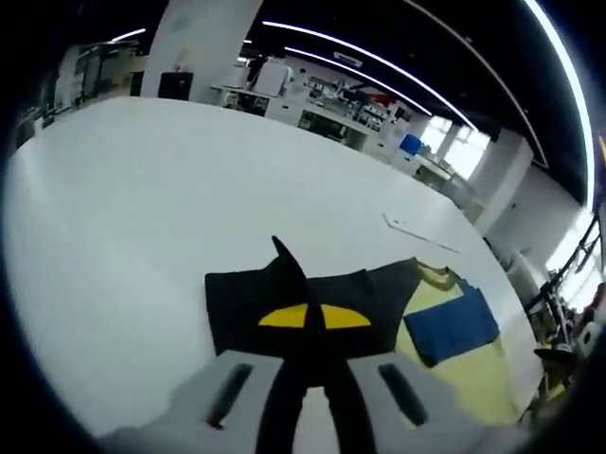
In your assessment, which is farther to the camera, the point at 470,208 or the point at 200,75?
the point at 470,208

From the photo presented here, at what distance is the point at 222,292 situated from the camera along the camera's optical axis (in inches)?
7.07

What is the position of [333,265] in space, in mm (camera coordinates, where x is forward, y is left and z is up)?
(275, -30, -59)

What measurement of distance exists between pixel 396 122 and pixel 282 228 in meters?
2.489

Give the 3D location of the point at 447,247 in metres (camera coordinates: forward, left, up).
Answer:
(0.478, -0.389, -0.069)

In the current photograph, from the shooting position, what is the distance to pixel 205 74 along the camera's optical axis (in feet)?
5.401

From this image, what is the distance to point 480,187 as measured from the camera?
3.191m

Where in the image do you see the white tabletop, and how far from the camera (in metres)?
(142, 188), 0.237 metres

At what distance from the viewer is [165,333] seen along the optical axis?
123mm

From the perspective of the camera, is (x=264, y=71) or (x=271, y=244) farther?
(x=264, y=71)

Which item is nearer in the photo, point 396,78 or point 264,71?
point 264,71

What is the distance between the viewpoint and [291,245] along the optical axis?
0.276 meters

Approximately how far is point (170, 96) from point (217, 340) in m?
2.423

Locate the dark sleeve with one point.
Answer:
(284, 298)

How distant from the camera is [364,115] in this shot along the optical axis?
520.8 cm

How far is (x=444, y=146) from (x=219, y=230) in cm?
697.7

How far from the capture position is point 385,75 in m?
4.784

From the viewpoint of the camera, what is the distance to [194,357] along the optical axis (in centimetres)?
12.1

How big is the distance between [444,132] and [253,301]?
23.398ft
